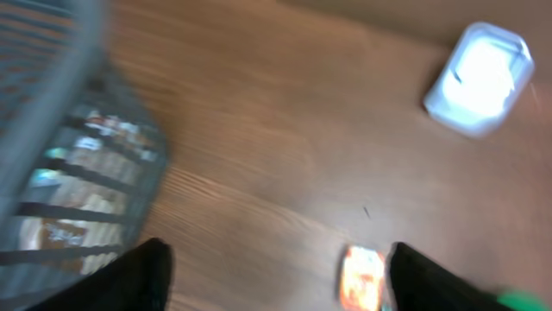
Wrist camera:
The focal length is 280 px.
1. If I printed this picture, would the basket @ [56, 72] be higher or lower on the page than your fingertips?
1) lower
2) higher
2
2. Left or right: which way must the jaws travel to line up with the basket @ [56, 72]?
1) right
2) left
2
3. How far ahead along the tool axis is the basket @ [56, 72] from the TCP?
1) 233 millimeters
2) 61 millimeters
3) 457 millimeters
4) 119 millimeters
4
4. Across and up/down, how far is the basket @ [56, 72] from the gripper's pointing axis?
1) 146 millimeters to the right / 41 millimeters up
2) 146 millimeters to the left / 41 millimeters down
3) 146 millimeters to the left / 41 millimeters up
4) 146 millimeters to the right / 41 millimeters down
3
